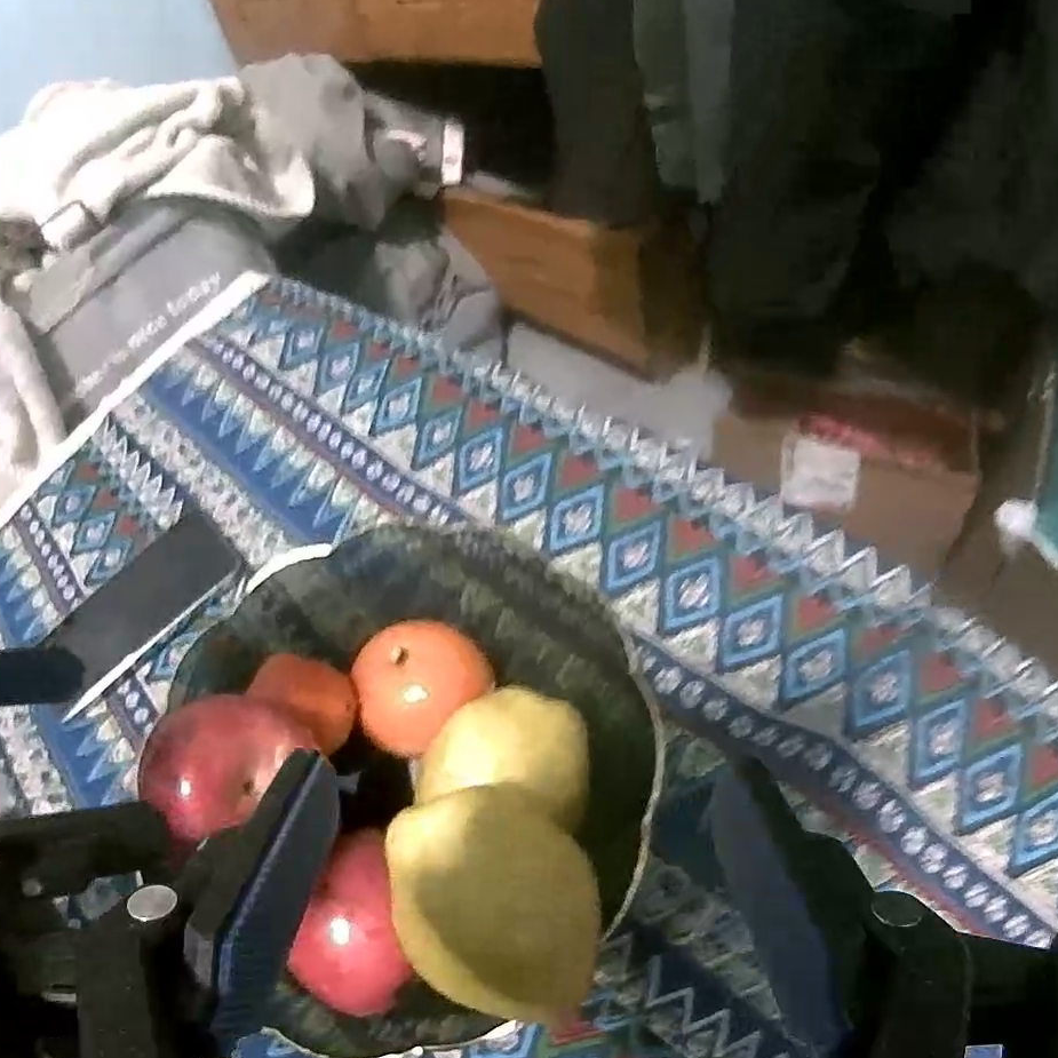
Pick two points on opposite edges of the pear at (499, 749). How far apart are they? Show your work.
Physical span ≈ 5.9 cm
Endpoints: (435, 737), (588, 767)
Apparent span = sqrt((588 - 435)^2 + (767 - 737)^2) = 156 px
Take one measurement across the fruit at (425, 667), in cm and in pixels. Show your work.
Physical span ≈ 5.8 cm
Endpoints: (362, 727), (462, 634)
Apparent span = sqrt((462 - 362)^2 + (727 - 634)^2) = 137 px
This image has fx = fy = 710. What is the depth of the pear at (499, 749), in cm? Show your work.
Distance from the camera = focal length * physical span / apparent span = 710 * 5.9 / 156 = 26.9 cm
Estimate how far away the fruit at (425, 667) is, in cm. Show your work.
Distance from the camera = focal length * physical span / apparent span = 710 * 5.8 / 137 = 30.1 cm
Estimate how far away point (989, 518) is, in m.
0.472
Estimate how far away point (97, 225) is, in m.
0.427
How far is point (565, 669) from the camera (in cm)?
33.0
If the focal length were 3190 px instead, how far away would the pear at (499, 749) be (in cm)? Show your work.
Distance from the camera = focal length * physical span / apparent span = 3190 * 5.9 / 156 = 120.6 cm
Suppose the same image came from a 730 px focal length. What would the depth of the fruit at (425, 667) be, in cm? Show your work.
Distance from the camera = focal length * physical span / apparent span = 730 * 5.8 / 137 = 30.9 cm
